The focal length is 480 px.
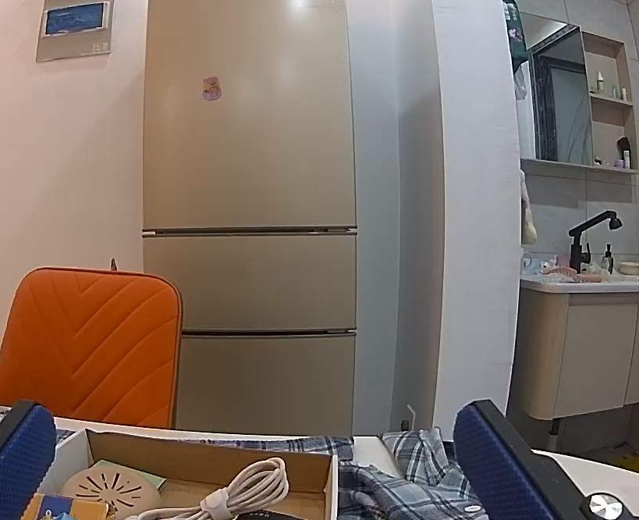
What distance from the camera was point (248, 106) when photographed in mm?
1117

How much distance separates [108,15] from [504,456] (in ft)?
6.346

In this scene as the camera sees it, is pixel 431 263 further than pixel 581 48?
No

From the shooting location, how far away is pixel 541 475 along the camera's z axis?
3.04 inches

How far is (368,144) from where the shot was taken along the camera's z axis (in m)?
1.668

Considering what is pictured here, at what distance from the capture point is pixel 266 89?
44.04 inches

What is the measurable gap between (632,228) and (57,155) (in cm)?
234.9

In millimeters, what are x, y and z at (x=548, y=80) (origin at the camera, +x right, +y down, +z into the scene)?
(944, -712, 1688)

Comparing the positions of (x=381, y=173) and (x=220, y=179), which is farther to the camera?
(x=381, y=173)

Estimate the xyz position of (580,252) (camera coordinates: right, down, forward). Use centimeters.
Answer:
(102.6, -3.0, 167.4)

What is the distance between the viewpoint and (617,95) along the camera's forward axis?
1.705 m

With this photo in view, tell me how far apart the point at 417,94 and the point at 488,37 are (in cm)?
30.1

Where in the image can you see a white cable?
[225,498]

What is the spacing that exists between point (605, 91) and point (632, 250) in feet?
2.205

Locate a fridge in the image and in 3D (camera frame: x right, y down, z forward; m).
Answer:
(250, 174), at (-0.164, -0.204, 1.125)

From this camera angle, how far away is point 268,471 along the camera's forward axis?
0.312 m

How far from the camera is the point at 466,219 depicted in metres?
1.259

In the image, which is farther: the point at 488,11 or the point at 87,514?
the point at 488,11

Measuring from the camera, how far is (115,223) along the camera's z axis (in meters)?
1.583
